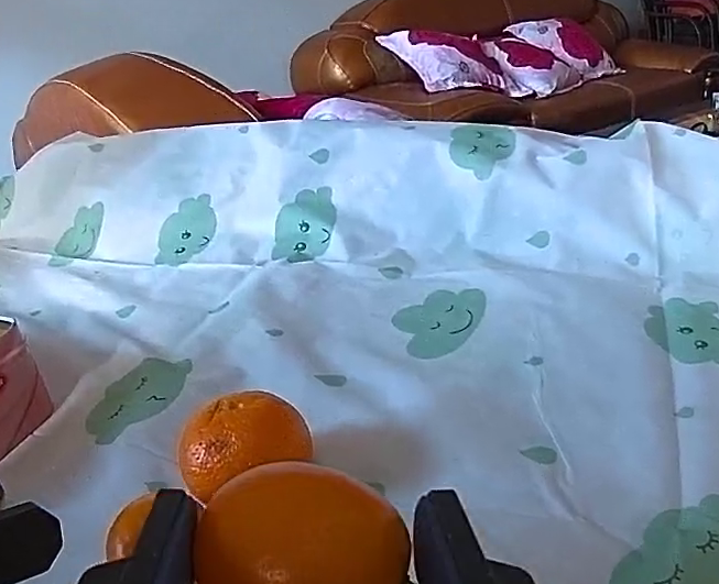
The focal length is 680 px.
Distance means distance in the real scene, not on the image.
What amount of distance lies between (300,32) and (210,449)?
2856mm

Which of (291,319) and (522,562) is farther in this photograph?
(291,319)

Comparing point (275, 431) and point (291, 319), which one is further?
point (291, 319)

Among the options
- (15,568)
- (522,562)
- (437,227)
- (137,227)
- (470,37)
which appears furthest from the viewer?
(470,37)

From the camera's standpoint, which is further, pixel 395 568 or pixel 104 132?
pixel 104 132

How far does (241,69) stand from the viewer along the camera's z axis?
8.877 feet

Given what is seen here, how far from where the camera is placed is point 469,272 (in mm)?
379

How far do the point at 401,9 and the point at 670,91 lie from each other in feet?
4.223

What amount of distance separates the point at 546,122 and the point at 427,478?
238.0 centimetres

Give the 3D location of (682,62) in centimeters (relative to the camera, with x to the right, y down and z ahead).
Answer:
(167.7, -119.7, 307.4)

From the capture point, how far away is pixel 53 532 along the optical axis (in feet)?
0.476

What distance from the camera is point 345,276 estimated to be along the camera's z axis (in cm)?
39.0

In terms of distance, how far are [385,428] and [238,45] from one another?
2680 mm

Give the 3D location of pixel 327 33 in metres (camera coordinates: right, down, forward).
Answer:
(-0.121, -1.105, 2.739)

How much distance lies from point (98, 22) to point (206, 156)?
2.212 meters

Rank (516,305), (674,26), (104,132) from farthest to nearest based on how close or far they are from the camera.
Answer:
(674,26) → (104,132) → (516,305)

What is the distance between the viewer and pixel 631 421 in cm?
24.3

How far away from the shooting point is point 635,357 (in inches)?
11.09

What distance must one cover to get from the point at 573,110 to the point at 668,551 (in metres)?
2.550

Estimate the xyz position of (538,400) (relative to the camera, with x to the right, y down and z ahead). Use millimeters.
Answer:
(73, 43, 264)

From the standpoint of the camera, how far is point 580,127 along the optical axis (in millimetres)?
2490

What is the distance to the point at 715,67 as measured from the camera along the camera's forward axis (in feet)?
10.134

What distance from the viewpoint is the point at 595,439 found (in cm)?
23.7
